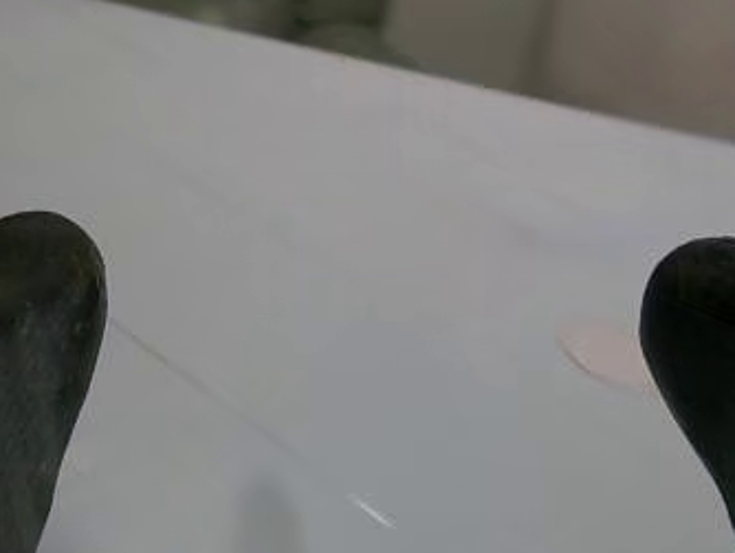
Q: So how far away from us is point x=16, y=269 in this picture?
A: Approximately 3.2 in.
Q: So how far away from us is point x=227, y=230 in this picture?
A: Approximately 16.5 in.
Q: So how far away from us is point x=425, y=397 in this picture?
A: Approximately 13.8 in.
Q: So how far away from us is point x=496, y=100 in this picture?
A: Approximately 34.5 in.
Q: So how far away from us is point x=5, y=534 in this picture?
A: Approximately 3.0 in.
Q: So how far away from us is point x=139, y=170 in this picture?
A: Approximately 17.7 in.
